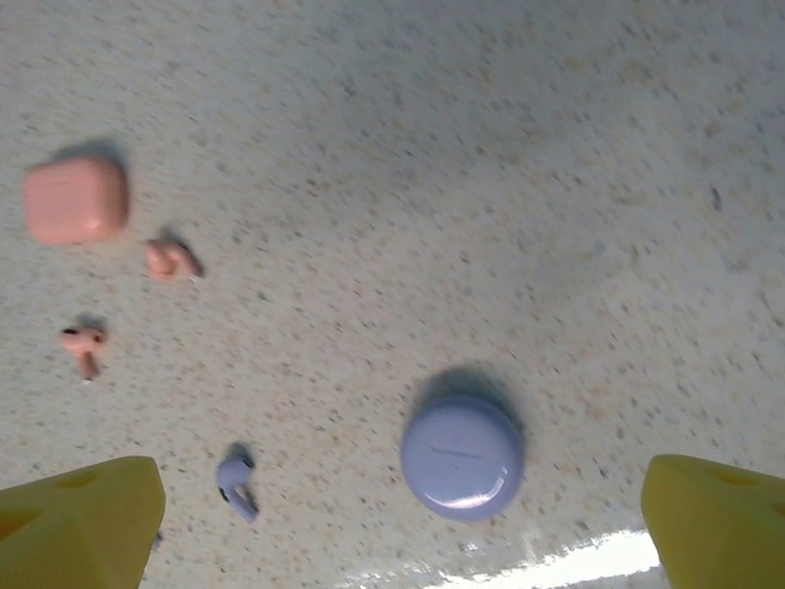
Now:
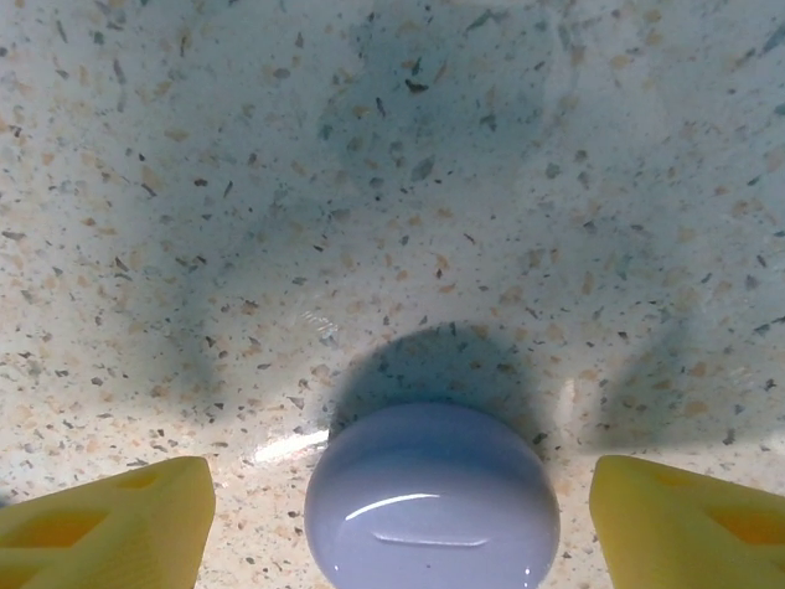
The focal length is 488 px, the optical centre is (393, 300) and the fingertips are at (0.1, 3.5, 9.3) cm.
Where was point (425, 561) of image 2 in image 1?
[454, 464]
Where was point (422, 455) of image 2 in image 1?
[454, 403]
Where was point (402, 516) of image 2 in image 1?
[443, 433]
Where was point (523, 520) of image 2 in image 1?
[499, 442]
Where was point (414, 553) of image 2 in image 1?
[449, 458]
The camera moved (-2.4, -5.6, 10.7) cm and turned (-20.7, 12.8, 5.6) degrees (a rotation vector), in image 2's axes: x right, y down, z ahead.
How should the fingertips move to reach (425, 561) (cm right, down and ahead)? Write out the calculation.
Match in image 1: (454, 464)
Lens distortion: small
Without the rotation = (454, 464) rotated by (20.7, -12.8, -5.6) degrees = (350, 280)
Shift in y = 280 - 561 = -281 px
Pixels from centre = 280 - 300 = -20 px
Depth = (focal length * move down - pixels from centre * move ahead) / shift = (488 * (-5.6) - (-20) * 10.7) / (-281) = (-2732.8 - (-214)) / (-281) = -2518.8 / (-281) = 9.0 cm
Right of the camera = (x - centre x) * depth / focal length = (425 - 393) * 9.0 / 488 = 0.6 cm
Down from the camera = (y - centre y) * depth / focal length = (561 - 300) * 9.0 / 488 = 4.8 cm
Offset = (right, down, depth) - fingertips = (0.6, 4.8, 9.0) - (0.1, 3.5, 9.3) = (0.5, 1.3, -0.3) cm
Would the fingertips close on that exact spot? maybe
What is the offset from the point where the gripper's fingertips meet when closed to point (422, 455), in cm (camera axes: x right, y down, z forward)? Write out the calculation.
Match in image 1: (454, 403)
Lens distortion: small
Without the rotation = (454, 403) rotated by (20.7, -12.8, -5.6) degrees = (344, 223)
Shift in y = 223 - 455 = -232 px
Pixels from centre = 223 - 300 = -77 px
Depth = (focal length * move down - pixels from centre * move ahead) / shift = (488 * (-5.6) - (-77) * 10.7) / (-232) = (-2732.8 - (-823.9)) / (-232) = -1908.9 / (-232) = 8.2 cm
Right of the camera = (x - centre x) * depth / focal length = (422 - 393) * 8.2 / 488 = 0.5 cm
Down from the camera = (y - centre y) * depth / focal length = (455 - 300) * 8.2 / 488 = 2.6 cm
Offset = (right, down, depth) - fingertips = (0.5, 2.6, 8.2) - (0.1, 3.5, 9.3) = (0.4, -0.9, -1.1) cm
Would the fingertips close on that exact spot? maybe
